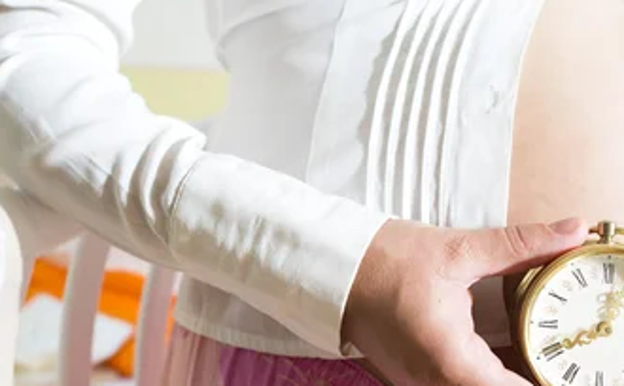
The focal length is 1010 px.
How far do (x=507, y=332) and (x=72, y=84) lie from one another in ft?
0.82

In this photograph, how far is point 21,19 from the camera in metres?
0.52

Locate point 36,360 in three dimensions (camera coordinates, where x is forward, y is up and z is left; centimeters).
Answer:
(152, -25, 41)

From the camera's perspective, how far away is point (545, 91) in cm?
57

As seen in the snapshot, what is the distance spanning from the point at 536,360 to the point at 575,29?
0.75 ft

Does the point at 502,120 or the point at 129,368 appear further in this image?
the point at 129,368

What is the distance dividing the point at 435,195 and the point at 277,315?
0.11 m

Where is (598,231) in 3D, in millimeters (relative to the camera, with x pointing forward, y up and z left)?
(487, -19, -139)

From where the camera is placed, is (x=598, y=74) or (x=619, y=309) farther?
(x=598, y=74)

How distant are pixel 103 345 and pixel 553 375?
1117mm

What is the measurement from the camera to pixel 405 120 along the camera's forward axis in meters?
0.54

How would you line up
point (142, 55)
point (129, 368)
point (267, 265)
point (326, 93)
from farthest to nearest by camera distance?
point (142, 55) > point (129, 368) > point (326, 93) > point (267, 265)

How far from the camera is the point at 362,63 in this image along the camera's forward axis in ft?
1.83

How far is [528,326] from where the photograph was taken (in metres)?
0.47

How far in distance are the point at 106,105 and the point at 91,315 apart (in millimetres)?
378

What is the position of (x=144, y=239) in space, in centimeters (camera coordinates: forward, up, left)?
(51, -2, 8)

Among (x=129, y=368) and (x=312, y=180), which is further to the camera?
(x=129, y=368)

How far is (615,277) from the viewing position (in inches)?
19.1

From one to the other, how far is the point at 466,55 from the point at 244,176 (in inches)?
5.9

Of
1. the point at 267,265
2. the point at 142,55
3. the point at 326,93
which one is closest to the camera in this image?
the point at 267,265

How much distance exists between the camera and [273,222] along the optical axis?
472mm

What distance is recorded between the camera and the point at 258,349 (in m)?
0.57

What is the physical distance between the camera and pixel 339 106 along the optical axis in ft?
1.81
